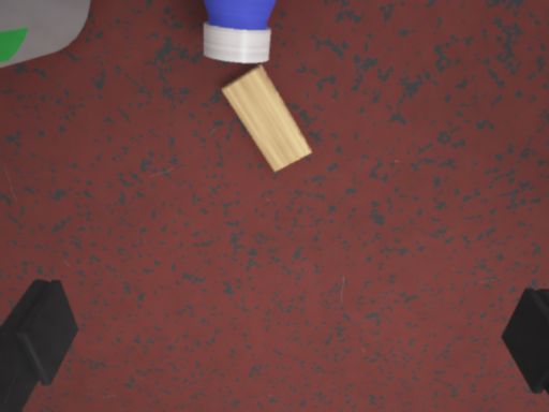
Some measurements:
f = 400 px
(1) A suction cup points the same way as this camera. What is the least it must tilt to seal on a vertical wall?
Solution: ~61°
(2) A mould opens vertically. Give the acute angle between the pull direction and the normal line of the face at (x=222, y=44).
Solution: ~18°
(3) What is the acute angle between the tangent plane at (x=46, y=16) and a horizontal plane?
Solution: ~90°
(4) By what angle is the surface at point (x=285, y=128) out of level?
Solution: ~0°
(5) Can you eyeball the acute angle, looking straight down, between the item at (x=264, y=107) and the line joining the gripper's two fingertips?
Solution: ~58°
